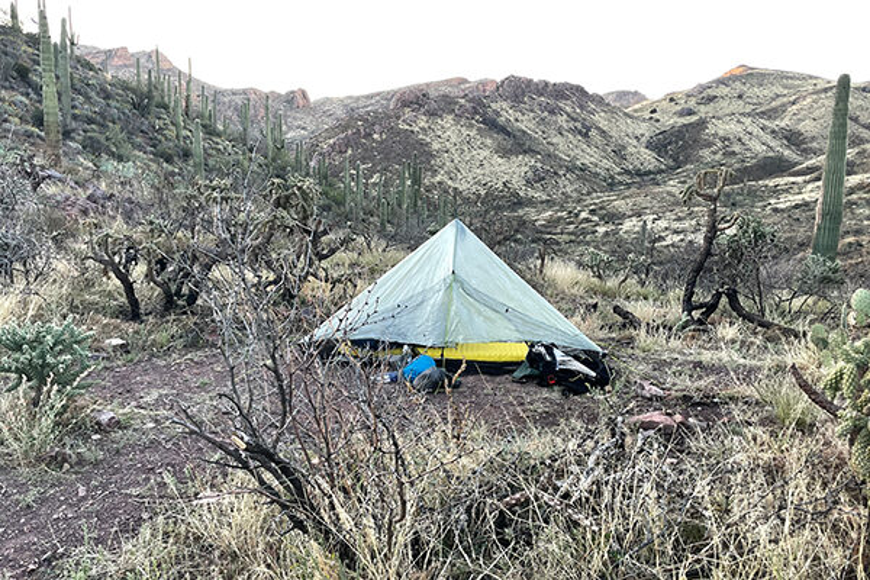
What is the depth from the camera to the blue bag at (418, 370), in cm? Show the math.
Edge pixels: (402, 377), (431, 357)
True size across the line of sight ≈ 31.8 cm
Size in pixels = √((431 - 402)² + (377 - 357)²) = 35 px
Focal length ≈ 560 px
Distance = focal length · true size / size in pixels = 560 · 31.8 / 35 = 508.8 cm
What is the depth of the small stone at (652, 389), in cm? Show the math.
Edge pixels: (636, 385), (667, 396)
True size across the line of sight ≈ 26.5 cm
Size in pixels = √((667 - 636)² + (396 - 385)²) = 33 px
Distance = focal length · true size / size in pixels = 560 · 26.5 / 33 = 449.7 cm
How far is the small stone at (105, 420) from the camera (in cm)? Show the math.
Edge pixels: (93, 420), (120, 420)
True size across the line of sight ≈ 18.0 cm
Size in pixels = 120 - 93 = 27 px
Distance = focal length · true size / size in pixels = 560 · 18.0 / 27 = 373.3 cm
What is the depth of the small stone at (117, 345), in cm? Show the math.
Edge pixels: (103, 343), (129, 346)
True size across the line of sight ≈ 26.7 cm
Size in pixels = √((129 - 103)² + (346 - 343)²) = 26 px
Distance = focal length · true size / size in pixels = 560 · 26.7 / 26 = 575.1 cm
